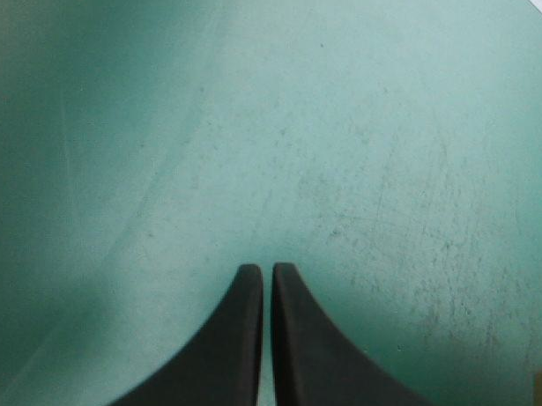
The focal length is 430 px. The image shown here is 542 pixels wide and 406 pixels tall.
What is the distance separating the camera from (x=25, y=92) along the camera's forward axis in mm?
226

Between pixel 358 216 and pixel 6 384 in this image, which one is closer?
pixel 6 384

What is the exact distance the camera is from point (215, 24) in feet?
0.959

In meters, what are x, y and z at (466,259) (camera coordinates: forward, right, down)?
(0.374, 0.164, 0.047)

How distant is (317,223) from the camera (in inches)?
11.98

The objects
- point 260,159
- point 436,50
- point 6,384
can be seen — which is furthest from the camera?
point 436,50

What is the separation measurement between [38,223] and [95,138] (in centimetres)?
5.4

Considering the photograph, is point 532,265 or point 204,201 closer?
point 204,201

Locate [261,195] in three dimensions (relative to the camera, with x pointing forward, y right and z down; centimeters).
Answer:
(28.6, -0.6, -0.5)

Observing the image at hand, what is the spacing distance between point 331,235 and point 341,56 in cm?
14.6

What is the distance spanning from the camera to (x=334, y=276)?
0.302 m

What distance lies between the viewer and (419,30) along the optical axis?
40.3 cm

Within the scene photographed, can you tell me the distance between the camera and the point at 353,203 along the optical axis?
32.4 cm

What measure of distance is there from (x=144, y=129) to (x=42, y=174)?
0.060 m

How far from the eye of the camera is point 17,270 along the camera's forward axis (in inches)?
8.33

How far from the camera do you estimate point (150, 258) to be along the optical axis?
0.244 meters

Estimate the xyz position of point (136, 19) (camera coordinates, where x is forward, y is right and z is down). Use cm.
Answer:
(26.4, -8.3, -11.3)

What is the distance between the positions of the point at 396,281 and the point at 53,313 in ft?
0.751

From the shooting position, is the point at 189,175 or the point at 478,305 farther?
the point at 478,305

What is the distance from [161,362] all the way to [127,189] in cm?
9.5

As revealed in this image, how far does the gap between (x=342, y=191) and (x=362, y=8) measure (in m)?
0.168

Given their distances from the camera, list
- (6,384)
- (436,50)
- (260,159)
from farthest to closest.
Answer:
1. (436,50)
2. (260,159)
3. (6,384)

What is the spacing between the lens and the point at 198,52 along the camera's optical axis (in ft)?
0.925
